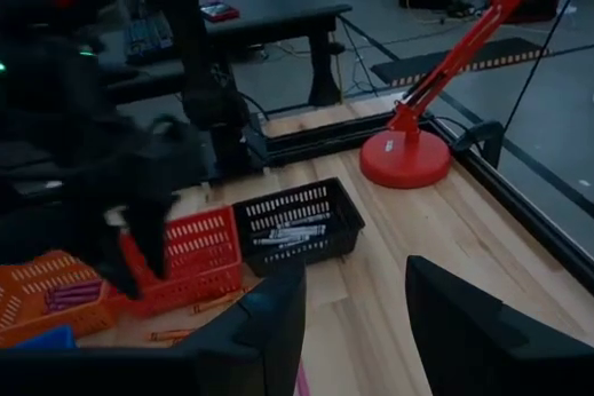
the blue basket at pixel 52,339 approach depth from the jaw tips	20 cm.
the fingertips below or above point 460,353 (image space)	Above.
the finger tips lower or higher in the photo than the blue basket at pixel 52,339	Higher.
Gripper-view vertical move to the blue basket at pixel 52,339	Down.
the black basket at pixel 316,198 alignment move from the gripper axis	2 cm left and 12 cm down.
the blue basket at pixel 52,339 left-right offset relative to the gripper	28 cm left.
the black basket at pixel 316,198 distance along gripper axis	41 cm.
